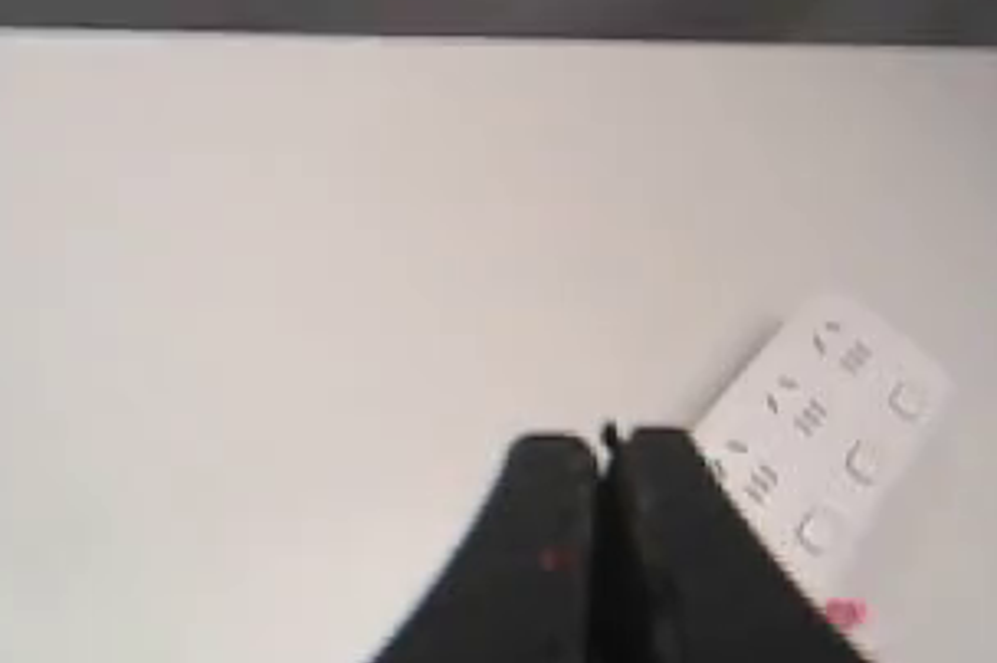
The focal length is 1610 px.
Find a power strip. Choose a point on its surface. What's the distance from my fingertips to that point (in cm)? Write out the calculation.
Where the fingertips would meet: pixel (607, 614), depth ≈ 12.0 cm
Power strip: pixel (844, 421), depth ≈ 65.4 cm
Forward = object depth − fingertip depth = 65.4 − 12.0 = 53.4 cm
Right of the fingertips ≈ 10.4 cm
Down from the fingertips ≈ 6.4 cm
Total distance = √(forward² + right² + down²) = √(53.4² + 10.4² + 6.4²) = 54.8 cm
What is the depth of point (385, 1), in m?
1.247
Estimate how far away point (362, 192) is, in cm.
68.7
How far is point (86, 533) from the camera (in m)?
0.527
